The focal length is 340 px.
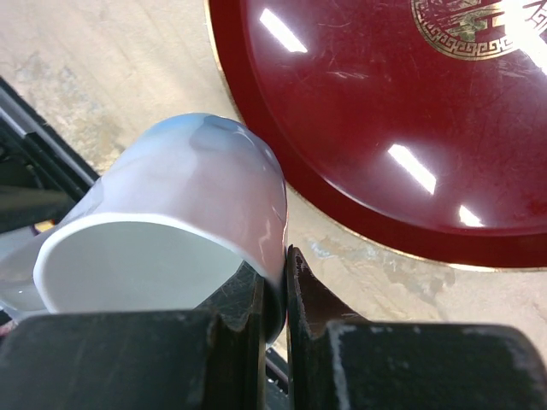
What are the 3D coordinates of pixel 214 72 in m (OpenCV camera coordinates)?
(-0.049, -0.103, 0.249)

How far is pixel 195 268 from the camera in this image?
6.71 inches

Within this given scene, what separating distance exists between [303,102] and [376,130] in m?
0.052

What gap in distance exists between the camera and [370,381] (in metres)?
0.030

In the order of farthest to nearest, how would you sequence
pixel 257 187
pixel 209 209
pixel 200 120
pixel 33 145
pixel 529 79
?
pixel 33 145 → pixel 529 79 → pixel 200 120 → pixel 257 187 → pixel 209 209

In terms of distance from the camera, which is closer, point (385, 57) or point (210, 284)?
point (210, 284)

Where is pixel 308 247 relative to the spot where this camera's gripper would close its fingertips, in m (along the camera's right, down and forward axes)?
(0.025, 0.013, 0.133)

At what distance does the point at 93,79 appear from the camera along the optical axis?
307mm

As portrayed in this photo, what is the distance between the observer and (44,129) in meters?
0.380

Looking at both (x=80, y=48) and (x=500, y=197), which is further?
(x=80, y=48)

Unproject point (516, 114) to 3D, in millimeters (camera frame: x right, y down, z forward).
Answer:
(125, -51, 176)

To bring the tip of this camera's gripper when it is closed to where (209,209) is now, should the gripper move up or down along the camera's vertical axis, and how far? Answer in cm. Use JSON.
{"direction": "up", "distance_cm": 1.8}

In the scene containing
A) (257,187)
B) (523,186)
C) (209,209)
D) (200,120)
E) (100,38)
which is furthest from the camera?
(100,38)

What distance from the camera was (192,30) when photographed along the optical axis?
0.242 m

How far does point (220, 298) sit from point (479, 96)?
177 millimetres

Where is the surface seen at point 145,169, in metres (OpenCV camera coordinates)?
(-0.046, -0.014, 0.114)

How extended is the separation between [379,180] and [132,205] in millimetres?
169

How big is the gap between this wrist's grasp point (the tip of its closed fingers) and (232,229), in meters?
0.049

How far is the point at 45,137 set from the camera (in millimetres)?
385

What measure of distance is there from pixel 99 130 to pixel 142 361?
0.359 meters

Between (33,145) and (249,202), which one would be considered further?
(33,145)

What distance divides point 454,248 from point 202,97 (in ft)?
0.693

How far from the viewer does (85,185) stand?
0.392m

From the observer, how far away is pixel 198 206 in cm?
10.3

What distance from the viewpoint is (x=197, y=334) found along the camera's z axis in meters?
0.034

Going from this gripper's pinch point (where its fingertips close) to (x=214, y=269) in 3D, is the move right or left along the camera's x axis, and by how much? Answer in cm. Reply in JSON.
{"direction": "left", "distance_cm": 3.2}

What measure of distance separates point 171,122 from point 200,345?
12.8 cm
